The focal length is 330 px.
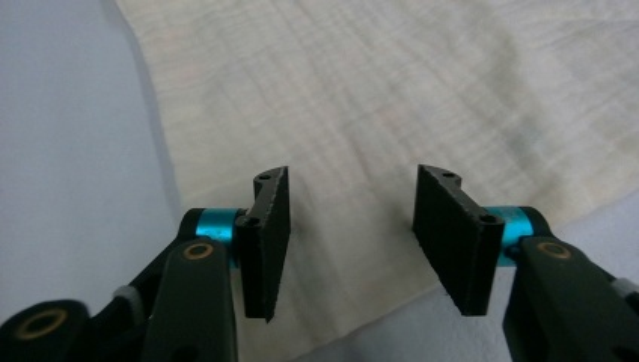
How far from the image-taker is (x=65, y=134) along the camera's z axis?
15.4 centimetres

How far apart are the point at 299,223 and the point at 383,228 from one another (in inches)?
1.41

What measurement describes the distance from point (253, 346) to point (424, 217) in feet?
0.271

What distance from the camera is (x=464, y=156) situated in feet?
0.494

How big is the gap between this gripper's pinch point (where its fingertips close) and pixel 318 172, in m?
0.037

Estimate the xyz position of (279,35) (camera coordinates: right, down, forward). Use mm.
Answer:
(-21, -78, 175)

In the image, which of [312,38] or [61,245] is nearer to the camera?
[61,245]

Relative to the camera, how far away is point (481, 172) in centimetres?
14.7

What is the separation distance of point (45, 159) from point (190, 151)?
0.067 m

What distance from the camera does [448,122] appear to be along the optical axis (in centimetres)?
15.7

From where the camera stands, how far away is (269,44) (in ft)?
0.567

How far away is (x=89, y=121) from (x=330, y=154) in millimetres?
117

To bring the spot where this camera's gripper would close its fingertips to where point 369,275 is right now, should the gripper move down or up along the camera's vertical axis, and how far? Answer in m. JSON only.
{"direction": "down", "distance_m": 0.032}

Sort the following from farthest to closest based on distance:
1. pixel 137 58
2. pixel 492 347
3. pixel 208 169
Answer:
1. pixel 137 58
2. pixel 208 169
3. pixel 492 347

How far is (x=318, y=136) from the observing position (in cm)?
15.3

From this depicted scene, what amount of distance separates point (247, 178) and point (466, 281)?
10.1 centimetres

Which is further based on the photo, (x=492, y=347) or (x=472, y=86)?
(x=472, y=86)

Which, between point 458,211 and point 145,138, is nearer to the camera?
point 458,211

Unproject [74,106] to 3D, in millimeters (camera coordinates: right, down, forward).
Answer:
(-120, -37, 160)

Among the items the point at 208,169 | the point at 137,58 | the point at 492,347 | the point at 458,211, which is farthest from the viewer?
the point at 137,58

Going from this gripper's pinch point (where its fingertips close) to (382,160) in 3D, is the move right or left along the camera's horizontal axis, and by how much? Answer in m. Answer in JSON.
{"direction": "right", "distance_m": 0.020}

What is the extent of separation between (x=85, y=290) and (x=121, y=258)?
0.017m

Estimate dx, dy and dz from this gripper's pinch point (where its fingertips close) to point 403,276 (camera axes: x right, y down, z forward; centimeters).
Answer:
(2.5, 3.2, 2.0)

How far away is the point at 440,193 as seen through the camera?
0.280ft

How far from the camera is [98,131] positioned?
155 millimetres

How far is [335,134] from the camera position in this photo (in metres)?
0.153

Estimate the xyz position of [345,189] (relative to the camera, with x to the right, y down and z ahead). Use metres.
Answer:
(0.012, 0.004, 0.144)
